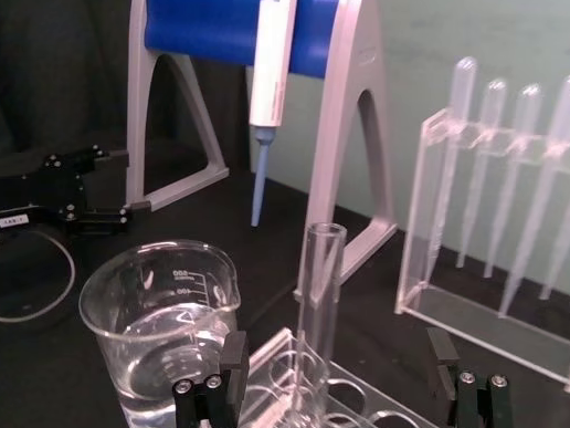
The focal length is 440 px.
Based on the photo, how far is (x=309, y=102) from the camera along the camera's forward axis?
95.7cm

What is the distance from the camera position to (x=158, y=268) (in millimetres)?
325

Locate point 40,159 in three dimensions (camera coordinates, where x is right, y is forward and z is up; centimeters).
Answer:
(-42.6, 77.0, 9.5)

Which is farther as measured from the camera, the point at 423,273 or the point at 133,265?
the point at 423,273

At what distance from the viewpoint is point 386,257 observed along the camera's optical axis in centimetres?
50.1

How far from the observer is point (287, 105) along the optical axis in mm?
1003

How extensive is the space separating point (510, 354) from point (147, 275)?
0.30 metres

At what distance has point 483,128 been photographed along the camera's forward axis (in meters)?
0.31

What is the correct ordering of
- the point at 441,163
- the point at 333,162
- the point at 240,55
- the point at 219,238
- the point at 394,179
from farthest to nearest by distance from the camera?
1. the point at 394,179
2. the point at 219,238
3. the point at 240,55
4. the point at 333,162
5. the point at 441,163

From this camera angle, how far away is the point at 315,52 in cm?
37.0

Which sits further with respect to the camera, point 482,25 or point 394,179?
point 394,179

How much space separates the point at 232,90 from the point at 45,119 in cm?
41.1

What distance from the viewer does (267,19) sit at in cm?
35.5

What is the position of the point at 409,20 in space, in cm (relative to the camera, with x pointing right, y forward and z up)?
(21.2, 72.6, 33.0)

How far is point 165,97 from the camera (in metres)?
0.95

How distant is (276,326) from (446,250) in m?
0.20

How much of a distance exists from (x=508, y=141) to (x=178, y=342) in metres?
0.26
